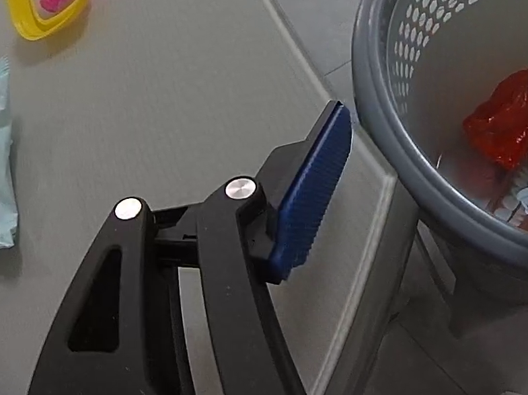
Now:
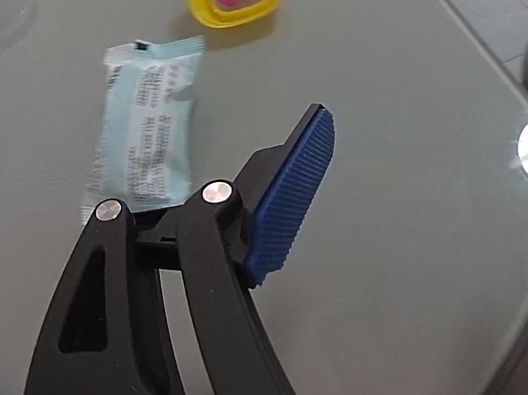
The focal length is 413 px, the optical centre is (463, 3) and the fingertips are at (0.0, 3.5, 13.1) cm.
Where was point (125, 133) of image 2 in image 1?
out of view
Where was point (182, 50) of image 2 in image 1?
out of view
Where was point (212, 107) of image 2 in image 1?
[32, 128]
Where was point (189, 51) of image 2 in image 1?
[0, 72]
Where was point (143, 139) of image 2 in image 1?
out of view
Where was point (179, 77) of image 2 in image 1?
out of view
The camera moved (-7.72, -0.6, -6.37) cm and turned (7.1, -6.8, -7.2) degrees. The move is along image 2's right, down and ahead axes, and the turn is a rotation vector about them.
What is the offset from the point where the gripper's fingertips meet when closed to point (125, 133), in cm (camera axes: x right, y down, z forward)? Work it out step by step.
Same point in image 1: out of view, so can't triangulate
Depth: about 14.2 cm
Right of the camera: about -16.3 cm
Down from the camera: about 6.3 cm
Offset = (right, down, depth) - fingertips = (-16.3, 6.3, 14.2) - (0.0, 3.5, 13.1) = (-16.3, 2.8, 1.1) cm
Between the fingers? no
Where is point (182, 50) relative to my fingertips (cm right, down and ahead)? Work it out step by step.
Same point in image 1: out of view, so can't triangulate
Depth: about 19.1 cm
Right of the camera: about -15.7 cm
Down from the camera: about 2.6 cm
Offset = (right, down, depth) - fingertips = (-15.7, 2.6, 19.1) - (0.0, 3.5, 13.1) = (-15.7, -0.9, 6.0) cm
Between the fingers? no
